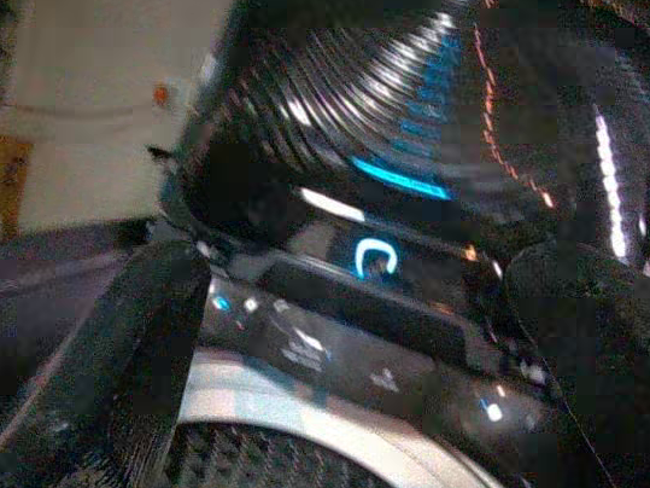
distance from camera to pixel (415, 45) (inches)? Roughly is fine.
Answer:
~19 inches
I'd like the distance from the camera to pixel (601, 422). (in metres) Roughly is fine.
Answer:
~0.07 metres
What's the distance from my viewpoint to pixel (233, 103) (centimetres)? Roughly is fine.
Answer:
~50 centimetres
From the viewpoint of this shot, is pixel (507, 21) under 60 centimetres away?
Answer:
yes
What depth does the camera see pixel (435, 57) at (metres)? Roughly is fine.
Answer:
~0.49 metres
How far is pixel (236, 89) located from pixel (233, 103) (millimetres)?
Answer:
~16 millimetres
